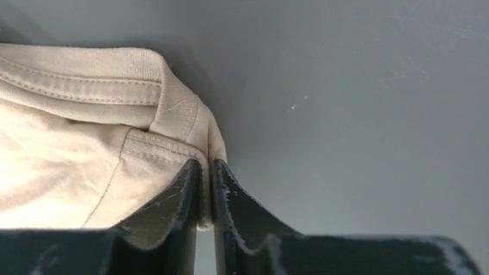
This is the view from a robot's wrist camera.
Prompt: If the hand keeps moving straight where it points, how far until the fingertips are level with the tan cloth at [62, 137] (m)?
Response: Roughly 0.011 m.

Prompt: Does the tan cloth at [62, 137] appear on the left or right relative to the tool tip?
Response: Left.

